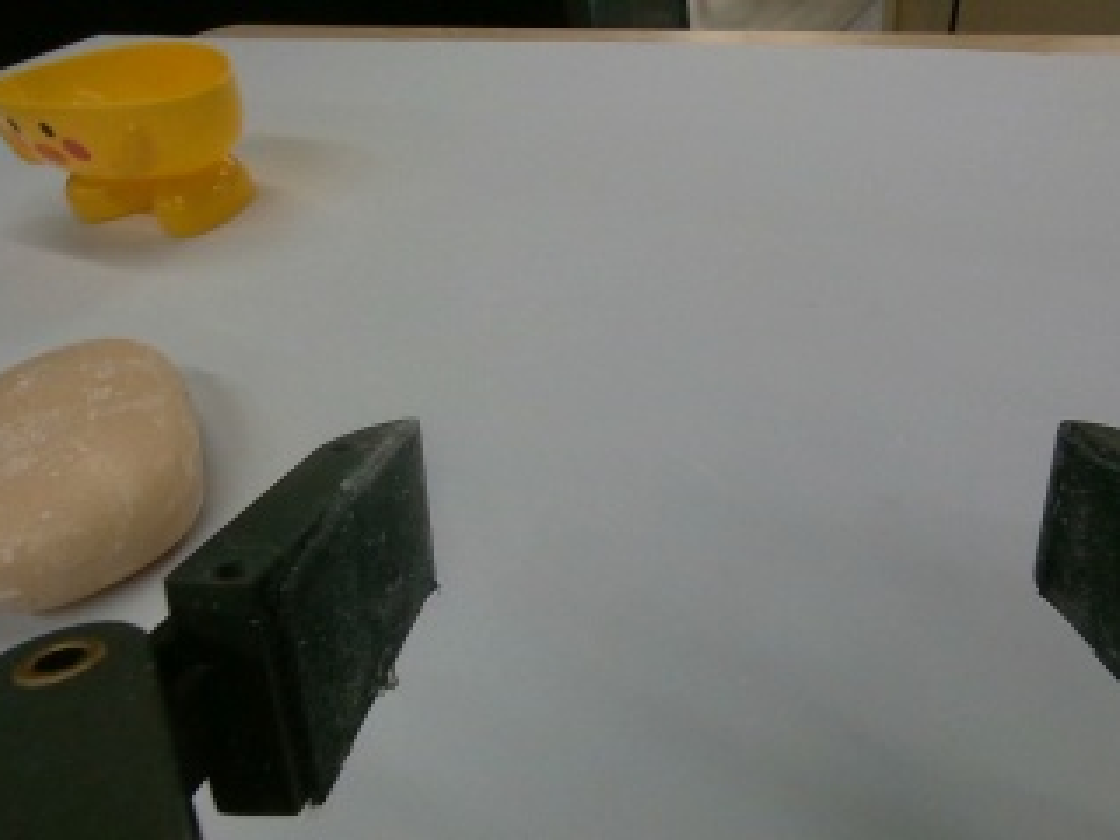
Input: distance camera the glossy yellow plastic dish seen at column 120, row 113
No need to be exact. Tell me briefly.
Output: The camera is 0.27 m from the glossy yellow plastic dish seen at column 120, row 113.
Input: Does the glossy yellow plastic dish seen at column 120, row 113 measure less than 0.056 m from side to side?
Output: Nope.
